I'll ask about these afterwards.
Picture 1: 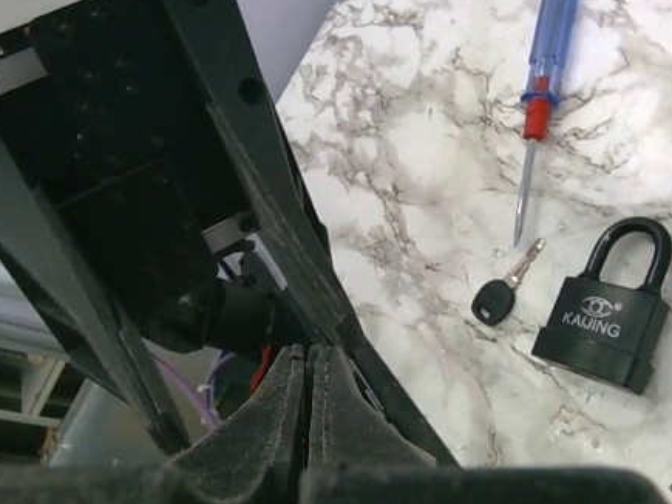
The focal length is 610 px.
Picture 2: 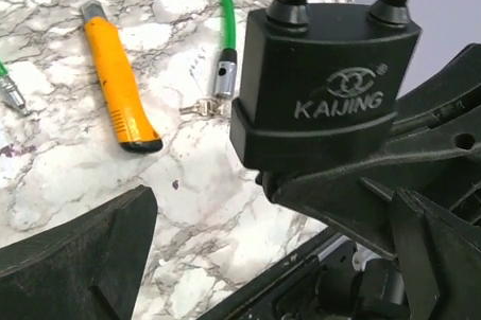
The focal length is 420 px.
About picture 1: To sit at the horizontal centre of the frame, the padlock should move left.
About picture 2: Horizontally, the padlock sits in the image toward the right.
